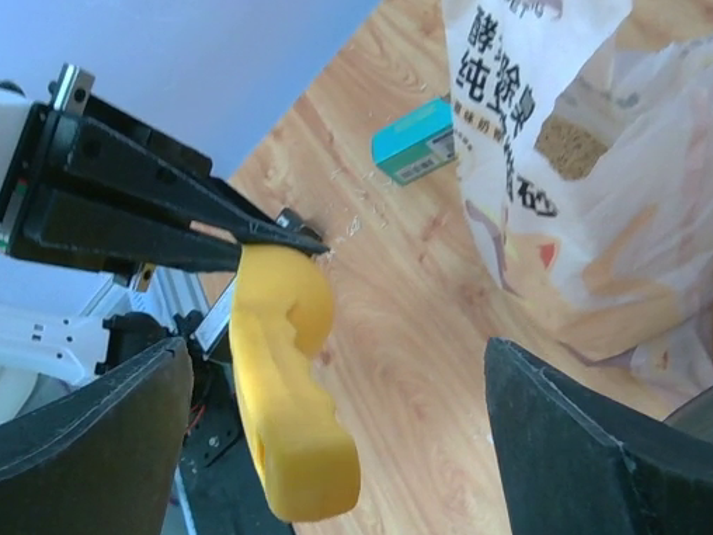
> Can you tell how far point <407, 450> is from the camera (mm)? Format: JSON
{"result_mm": 524}
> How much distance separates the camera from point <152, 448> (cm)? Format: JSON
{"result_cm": 11.7}
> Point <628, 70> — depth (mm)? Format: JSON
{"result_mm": 296}
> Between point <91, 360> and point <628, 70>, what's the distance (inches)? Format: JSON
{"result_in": 21.4}
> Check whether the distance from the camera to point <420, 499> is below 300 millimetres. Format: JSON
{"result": false}
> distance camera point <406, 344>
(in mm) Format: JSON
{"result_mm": 565}
